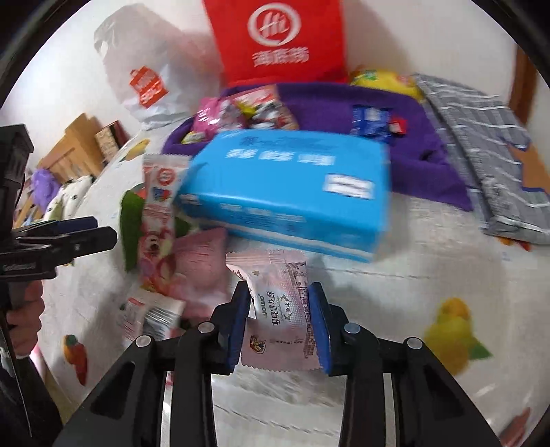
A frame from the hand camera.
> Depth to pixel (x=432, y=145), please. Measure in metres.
about 0.171 m
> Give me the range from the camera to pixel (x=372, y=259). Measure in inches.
about 6.0 in
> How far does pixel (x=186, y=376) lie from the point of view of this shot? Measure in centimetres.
about 5.1 cm
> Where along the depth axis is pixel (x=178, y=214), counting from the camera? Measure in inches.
about 6.6 in
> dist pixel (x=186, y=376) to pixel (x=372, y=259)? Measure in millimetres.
about 146 mm
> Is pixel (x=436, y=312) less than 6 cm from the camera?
no
